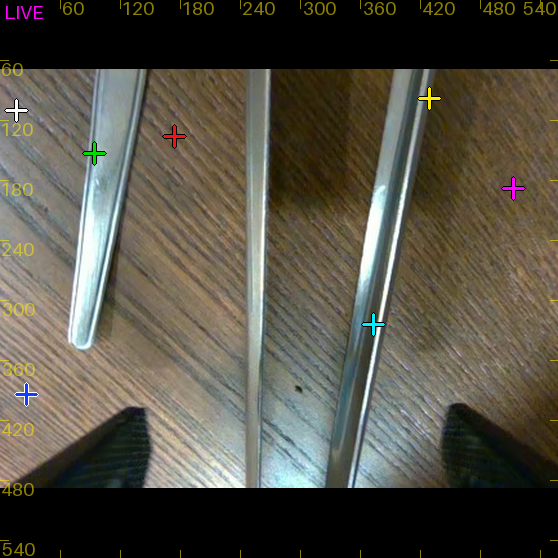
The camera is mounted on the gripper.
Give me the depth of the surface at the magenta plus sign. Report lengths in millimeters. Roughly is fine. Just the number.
102

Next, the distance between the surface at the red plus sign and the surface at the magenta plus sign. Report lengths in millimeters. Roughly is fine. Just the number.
84

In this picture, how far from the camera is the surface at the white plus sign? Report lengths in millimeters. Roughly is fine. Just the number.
97

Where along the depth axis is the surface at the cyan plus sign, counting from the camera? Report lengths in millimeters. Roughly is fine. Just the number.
109

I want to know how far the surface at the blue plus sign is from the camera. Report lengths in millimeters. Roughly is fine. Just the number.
115

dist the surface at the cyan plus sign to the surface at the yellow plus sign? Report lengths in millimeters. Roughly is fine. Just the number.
56

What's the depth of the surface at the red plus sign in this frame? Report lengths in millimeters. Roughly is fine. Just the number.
99

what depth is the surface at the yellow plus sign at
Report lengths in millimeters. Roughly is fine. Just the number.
95

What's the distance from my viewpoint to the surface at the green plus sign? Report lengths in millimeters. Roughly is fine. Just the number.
99

